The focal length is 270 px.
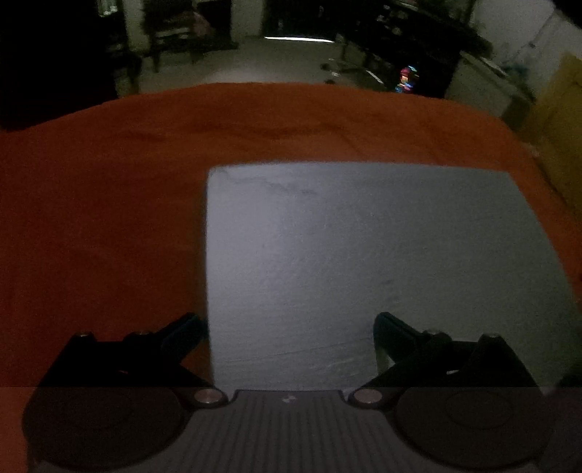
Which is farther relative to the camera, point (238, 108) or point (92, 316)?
point (238, 108)

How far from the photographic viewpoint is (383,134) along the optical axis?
1.601 feet

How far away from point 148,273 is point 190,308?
0.234 ft

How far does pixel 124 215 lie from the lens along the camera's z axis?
32.7 centimetres

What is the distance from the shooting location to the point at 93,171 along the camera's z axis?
36.5 centimetres

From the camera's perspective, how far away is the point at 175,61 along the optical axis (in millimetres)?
1684

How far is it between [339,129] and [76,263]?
49.1cm

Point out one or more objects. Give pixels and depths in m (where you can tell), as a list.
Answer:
- orange cloth [102,225]: 0.314 m
- pale grey box [364,255]

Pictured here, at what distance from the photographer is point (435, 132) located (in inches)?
20.93

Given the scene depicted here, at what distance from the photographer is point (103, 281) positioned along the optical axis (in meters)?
0.27

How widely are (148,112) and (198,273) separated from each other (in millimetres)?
409

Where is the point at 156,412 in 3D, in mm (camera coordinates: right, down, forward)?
(-32, 38, 51)

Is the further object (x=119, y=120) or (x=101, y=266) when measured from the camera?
(x=119, y=120)

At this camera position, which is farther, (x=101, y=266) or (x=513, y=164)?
(x=513, y=164)

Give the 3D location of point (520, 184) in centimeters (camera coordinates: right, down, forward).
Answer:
(59.1, -18.1, 49.8)

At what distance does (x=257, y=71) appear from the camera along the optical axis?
5.182 feet

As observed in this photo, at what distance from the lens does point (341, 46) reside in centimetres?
212.0

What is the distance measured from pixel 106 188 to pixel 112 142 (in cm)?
13.7
